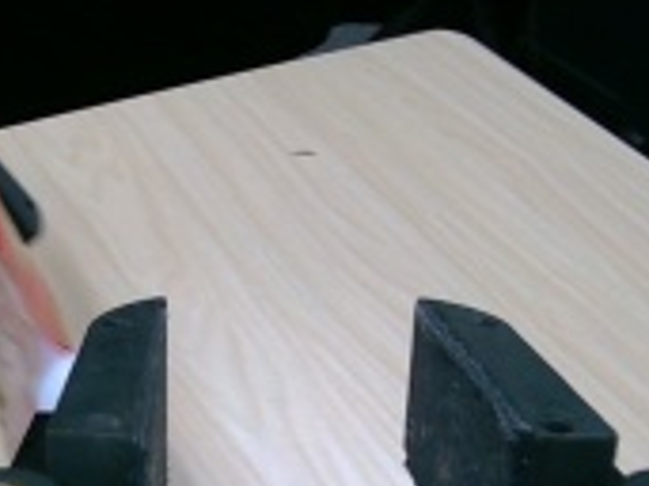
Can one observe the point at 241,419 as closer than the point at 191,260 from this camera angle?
Yes

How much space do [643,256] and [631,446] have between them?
0.486ft

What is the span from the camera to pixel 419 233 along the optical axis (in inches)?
19.96

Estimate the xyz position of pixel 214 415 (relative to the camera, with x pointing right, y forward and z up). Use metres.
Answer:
(-0.052, 0.383, -0.082)

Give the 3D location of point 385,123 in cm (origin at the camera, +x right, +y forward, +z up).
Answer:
(4.0, 59.5, 8.2)

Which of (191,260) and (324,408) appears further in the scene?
(191,260)

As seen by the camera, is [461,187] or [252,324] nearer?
[252,324]

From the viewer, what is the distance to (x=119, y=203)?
19.45 inches

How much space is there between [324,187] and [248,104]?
0.10 metres

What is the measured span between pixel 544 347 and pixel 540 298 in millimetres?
38

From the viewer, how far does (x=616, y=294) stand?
0.49 m

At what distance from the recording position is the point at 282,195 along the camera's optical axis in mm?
518

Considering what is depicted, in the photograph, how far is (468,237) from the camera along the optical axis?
511 mm

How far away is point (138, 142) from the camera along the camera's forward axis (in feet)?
1.79

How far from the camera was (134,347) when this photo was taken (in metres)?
0.09

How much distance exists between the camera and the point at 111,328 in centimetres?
9.3

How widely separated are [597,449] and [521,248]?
444 mm

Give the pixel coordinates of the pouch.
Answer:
[1, 267]
